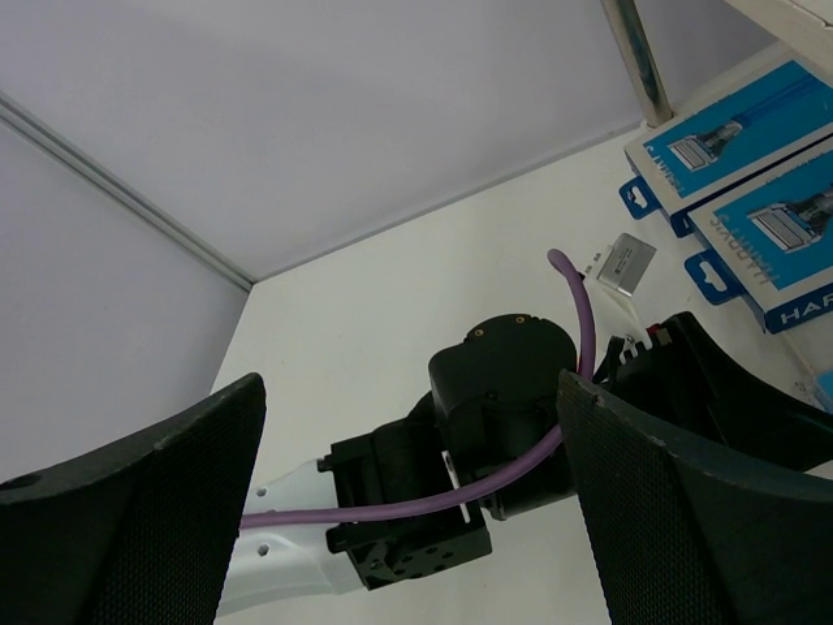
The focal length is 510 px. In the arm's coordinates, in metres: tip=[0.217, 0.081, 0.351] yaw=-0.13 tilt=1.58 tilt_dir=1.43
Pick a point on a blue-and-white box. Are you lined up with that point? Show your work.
Blue-and-white box: pixel (768, 231)
Where the gripper would land, going straight down: (692, 597)
Gap right in the image ≈ 0.148 m
Gap up in the image ≈ 0.203 m
Image right, in the arm's axes = (cos(yaw), sin(yaw)) = (cos(-0.13), sin(-0.13)) = (0.992, -0.130)
Image up, in the arm's axes = (-sin(yaw), cos(yaw)) = (0.130, 0.992)
Move = gap right × image right + gap up × image up = 0.148 × (0.992, -0.130) + 0.203 × (0.130, 0.992) = (0.173, 0.182) m
Goal = tip + move = (0.217, 0.081) + (0.173, 0.182) = (0.390, 0.263) m
Distance to move = √(0.173² + 0.182²) = 0.251 m
Lined up (within 0.02 m)? 0.251 ≥ 0.02, so no
